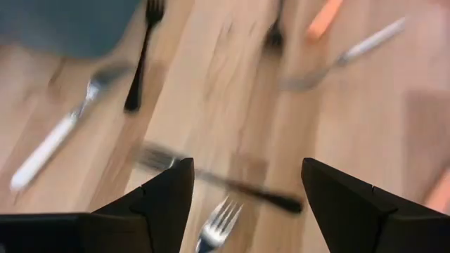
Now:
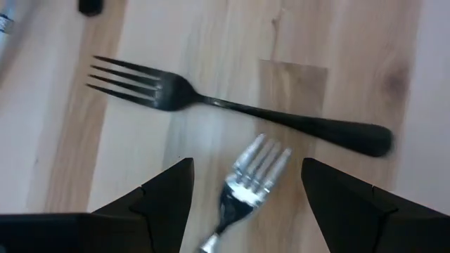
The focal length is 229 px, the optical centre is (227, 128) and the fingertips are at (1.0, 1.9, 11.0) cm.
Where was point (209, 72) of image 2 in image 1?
[200, 154]
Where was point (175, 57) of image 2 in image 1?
[181, 142]
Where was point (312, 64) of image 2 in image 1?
[260, 158]
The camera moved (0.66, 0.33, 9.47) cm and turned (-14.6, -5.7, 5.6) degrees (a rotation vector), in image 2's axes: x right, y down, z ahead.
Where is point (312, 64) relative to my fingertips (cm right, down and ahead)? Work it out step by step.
In image 1: (260, 158)
Lens distortion: small
Without the rotation = (260, 158) rotated by (14.6, 5.7, -5.6) degrees = (284, 95)
Parallax in y = 95 - 64 = 31 px
Pixels from centre = 95 - 128 = -33 px
Depth = (focal length × move down - pixels from centre × move ahead) / parallax = (229 × 0.33 - (-33) × 9.47) / 31 = (75.57 - (-312.51)) / 31 = 388.08 / 31 = 12.5 cm
Right of the camera = (x - centre x) × depth / focal length = (312 - 227) × 12.5 / 229 = 4.6 cm
Down from the camera = (y - centre y) × depth / focal length = (64 - 128) × 12.5 / 229 = -3.5 cm
From the fingertips = (right, down, depth) - fingertips = (4.6, -3.5, 12.5) - (1.0, 1.9, 11.0) = (3.6, -5.4, 1.5) cm
Is that point where the fingertips would close? no
